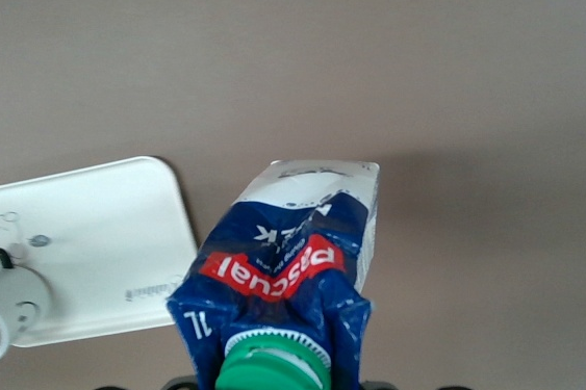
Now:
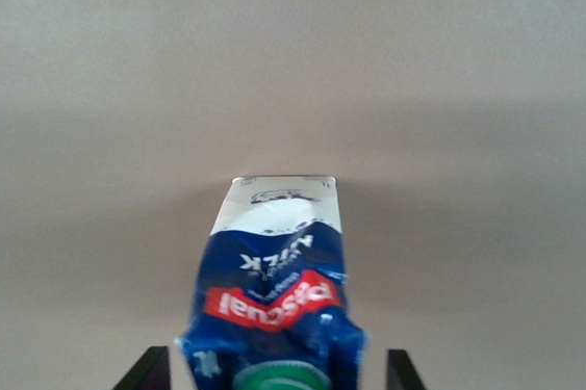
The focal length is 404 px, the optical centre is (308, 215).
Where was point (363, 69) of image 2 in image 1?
[561, 40]
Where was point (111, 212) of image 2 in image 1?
[395, 159]
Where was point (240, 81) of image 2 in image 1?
[482, 60]
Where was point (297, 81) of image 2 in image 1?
[517, 55]
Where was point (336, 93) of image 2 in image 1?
[543, 58]
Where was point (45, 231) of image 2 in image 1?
hidden
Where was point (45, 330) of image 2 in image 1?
hidden
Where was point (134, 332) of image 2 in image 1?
[403, 246]
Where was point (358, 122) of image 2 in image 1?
[558, 75]
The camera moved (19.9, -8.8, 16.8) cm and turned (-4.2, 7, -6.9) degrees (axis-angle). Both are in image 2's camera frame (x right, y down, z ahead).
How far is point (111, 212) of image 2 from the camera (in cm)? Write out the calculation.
Same point in image 1: (395, 159)
Lens distortion: small
Corrected for the turn = (395, 159) rotated by (4.2, -7, 6.9) degrees = (353, 138)
Parallax in x = 353 - 111 = 242 px
Pixels from centre = 353 - 308 = 45 px
Depth = (focal length * move right - pixels from centre * move ahead) / parallax = (404 * 19.9 - 45 * 16.8) / 242 = (8039.6 - 756) / 242 = 7283.6 / 242 = 30.1 cm
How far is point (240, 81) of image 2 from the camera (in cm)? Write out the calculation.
Same point in image 1: (482, 60)
Lens distortion: small
Corrected for the turn = (482, 60) rotated by (4.2, -7, 6.9) degrees = (449, 52)
Parallax in x = 449 - 240 = 209 px
Pixels from centre = 449 - 308 = 141 px
Depth = (focal length * move right - pixels from centre * move ahead) / parallax = (404 * 19.9 - 141 * 16.8) / 209 = (8039.6 - 2368.8) / 209 = 5670.8 / 209 = 27.1 cm
